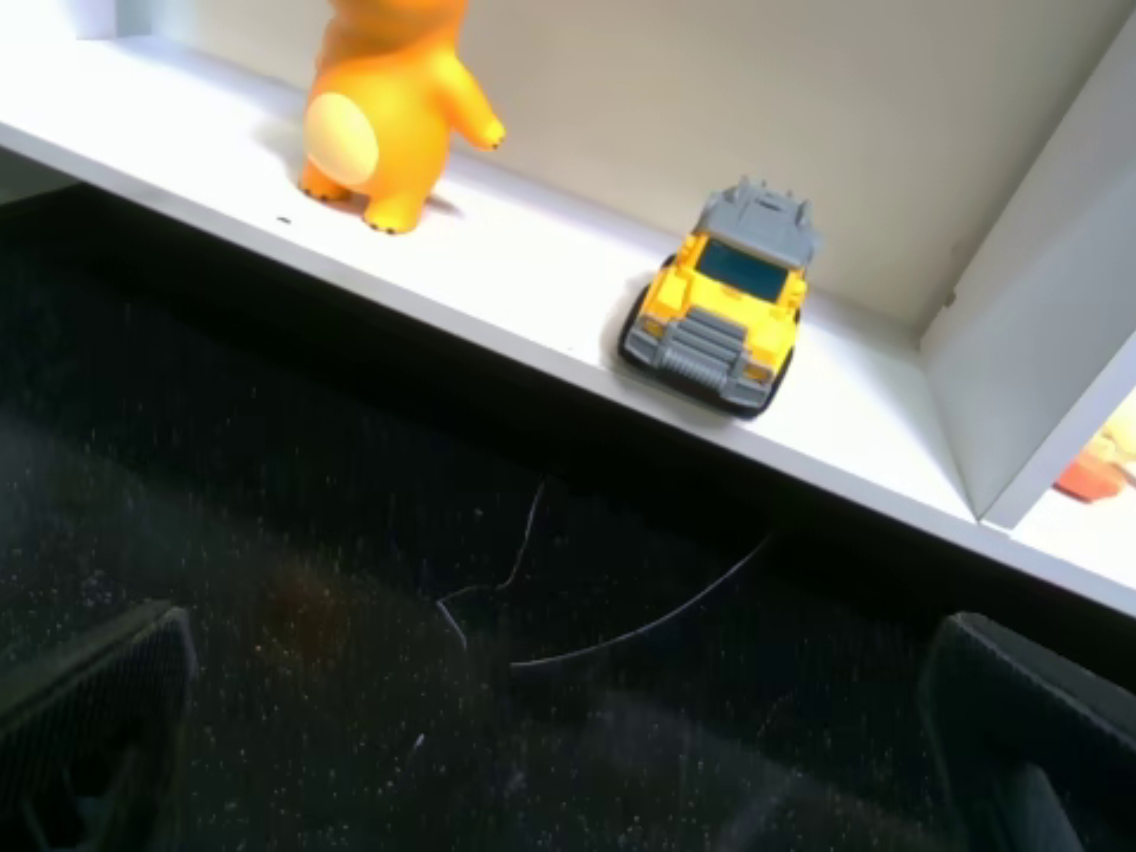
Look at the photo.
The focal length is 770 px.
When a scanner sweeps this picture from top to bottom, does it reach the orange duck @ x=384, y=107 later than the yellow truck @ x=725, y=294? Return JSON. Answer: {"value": "no"}
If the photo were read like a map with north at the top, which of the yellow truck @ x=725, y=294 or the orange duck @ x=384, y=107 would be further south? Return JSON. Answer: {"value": "the yellow truck"}
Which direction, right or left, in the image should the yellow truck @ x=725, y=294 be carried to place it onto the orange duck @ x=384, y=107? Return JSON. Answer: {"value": "left"}
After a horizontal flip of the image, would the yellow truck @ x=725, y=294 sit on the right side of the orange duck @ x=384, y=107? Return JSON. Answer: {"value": "no"}
